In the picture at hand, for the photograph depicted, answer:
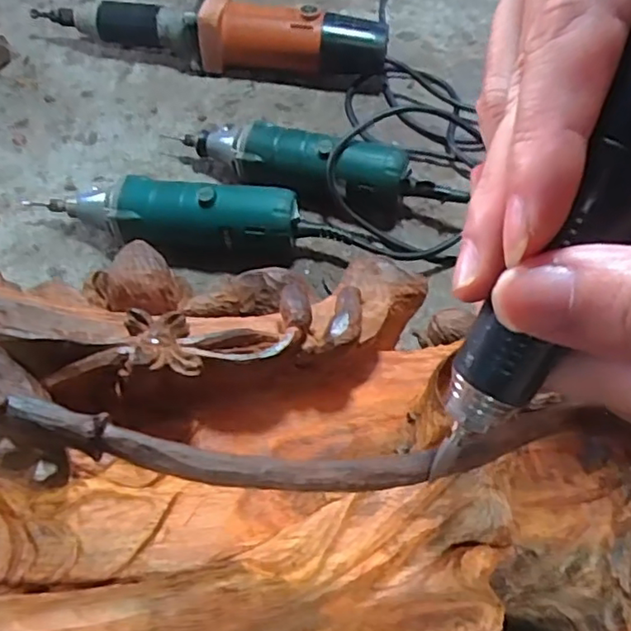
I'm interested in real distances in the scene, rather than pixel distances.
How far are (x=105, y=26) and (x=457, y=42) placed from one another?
40.9 centimetres

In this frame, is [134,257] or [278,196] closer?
[134,257]

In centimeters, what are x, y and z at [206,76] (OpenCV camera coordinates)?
(-11.9, -26.2, 66.9)

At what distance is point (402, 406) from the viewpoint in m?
0.211

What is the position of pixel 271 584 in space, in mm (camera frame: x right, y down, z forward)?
(-12, 73, 166)

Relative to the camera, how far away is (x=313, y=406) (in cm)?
19.8

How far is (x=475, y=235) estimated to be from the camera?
136 mm

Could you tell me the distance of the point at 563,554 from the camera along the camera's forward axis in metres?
0.221

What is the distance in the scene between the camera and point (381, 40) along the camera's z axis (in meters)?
0.637

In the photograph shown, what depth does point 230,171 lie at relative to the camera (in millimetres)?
584

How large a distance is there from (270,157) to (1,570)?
0.439m

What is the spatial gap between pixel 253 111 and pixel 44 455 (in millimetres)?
553

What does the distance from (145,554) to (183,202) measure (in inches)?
14.51

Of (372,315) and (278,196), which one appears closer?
(372,315)

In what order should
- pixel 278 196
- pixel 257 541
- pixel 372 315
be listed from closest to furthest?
pixel 257 541 < pixel 372 315 < pixel 278 196

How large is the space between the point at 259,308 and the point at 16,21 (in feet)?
2.095

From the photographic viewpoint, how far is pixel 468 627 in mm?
204

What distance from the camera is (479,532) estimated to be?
200 millimetres

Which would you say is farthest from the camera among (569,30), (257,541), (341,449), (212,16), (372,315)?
(212,16)

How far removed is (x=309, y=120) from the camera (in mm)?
630

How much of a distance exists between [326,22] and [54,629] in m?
0.615

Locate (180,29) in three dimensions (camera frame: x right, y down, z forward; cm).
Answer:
(-14.2, -30.2, 64.3)

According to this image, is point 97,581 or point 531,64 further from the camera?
point 97,581
